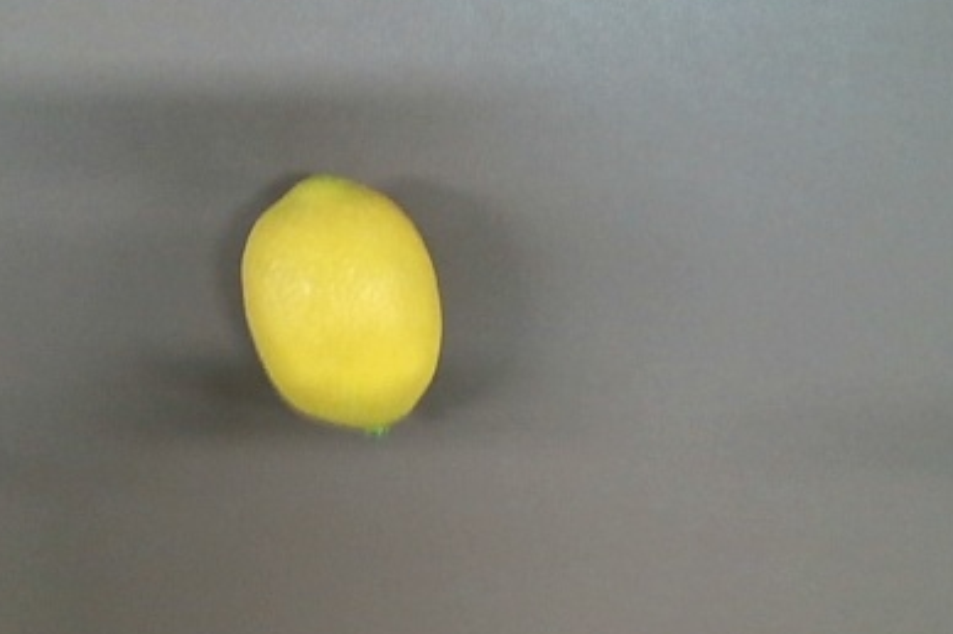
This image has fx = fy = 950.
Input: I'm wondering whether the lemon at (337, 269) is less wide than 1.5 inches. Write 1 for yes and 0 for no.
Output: 0
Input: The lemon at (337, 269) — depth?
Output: 30.0 centimeters
